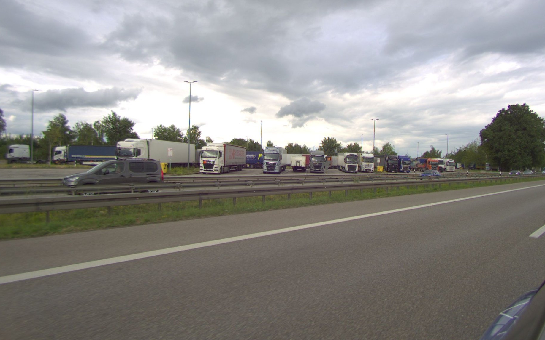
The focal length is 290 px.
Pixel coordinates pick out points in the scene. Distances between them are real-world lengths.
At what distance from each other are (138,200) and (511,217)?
11.0 m

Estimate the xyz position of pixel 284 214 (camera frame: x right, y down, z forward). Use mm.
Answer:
(375, 1337, 9244)

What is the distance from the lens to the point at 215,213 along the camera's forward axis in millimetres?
9172

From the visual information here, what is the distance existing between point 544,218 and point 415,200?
15.5 ft

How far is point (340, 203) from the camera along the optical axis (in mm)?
11934

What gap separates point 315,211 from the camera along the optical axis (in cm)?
990

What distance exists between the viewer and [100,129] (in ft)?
235

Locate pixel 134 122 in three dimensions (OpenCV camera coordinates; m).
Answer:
(-35.21, -11.74, 75.14)

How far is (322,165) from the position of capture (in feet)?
170

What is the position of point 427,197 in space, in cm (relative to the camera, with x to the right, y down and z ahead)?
(777, 132, 1480)

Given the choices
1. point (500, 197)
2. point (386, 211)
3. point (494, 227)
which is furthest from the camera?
point (500, 197)

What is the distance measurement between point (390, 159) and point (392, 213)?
2474 inches

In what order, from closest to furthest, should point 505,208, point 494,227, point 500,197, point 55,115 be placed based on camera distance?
point 494,227 → point 505,208 → point 500,197 → point 55,115

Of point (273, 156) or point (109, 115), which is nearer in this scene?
point (273, 156)

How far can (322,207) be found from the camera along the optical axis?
10835mm

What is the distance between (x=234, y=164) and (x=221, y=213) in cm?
3807

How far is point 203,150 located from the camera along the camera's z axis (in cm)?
3737

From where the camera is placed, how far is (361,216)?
889 cm

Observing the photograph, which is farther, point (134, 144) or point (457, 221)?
point (134, 144)

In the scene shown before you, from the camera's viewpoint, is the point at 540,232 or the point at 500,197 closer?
the point at 540,232

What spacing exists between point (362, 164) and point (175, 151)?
3827cm

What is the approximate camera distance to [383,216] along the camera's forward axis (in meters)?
8.94

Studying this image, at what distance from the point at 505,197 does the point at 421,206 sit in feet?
22.6
